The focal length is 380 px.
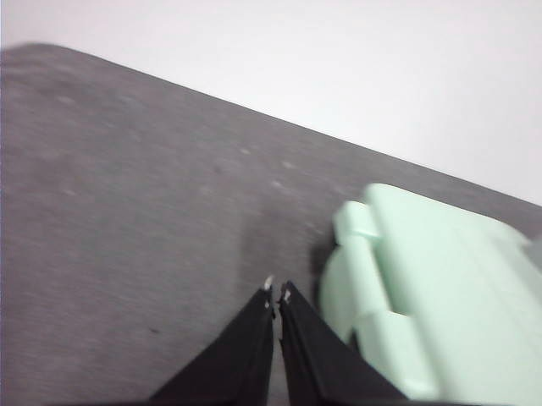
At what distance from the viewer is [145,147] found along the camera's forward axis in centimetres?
44.5

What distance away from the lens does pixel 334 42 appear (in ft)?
2.087

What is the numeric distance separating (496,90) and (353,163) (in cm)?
29.5

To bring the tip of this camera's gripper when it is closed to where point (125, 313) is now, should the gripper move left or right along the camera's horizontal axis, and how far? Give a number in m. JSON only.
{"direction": "left", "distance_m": 0.100}

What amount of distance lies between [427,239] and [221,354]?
243 mm

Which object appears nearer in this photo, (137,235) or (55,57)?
(137,235)

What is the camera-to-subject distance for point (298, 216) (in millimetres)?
433

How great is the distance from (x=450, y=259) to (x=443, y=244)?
19mm

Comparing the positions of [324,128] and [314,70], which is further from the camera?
[324,128]

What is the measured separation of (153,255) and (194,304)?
0.184 ft

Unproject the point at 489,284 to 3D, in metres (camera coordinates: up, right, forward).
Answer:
(-0.055, 0.144, 0.263)

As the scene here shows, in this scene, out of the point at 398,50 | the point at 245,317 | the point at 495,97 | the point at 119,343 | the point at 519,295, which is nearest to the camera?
the point at 245,317

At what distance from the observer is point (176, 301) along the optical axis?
274mm

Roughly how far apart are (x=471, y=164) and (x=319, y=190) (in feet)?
1.382

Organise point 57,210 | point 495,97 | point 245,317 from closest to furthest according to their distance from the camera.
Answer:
point 245,317 → point 57,210 → point 495,97

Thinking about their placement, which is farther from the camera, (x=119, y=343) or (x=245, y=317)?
(x=119, y=343)

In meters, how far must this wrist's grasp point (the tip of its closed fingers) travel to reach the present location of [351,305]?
0.134

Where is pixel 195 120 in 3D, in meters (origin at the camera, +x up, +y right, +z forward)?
(0.122, -0.121, 0.566)

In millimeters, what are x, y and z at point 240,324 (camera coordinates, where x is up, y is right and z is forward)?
(-29, -9, 93)

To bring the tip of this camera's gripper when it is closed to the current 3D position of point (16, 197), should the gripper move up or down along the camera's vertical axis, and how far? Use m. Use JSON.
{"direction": "up", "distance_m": 0.034}

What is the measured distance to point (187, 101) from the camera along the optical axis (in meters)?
0.619

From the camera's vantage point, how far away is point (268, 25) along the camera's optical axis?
24.45 inches

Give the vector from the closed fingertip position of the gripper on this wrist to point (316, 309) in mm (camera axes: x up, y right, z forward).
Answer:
(-58, 31, 194)

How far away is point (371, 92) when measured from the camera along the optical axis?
68.2cm

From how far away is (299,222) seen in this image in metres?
0.423

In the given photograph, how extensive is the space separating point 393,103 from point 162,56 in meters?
0.409

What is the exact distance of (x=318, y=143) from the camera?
0.672 meters
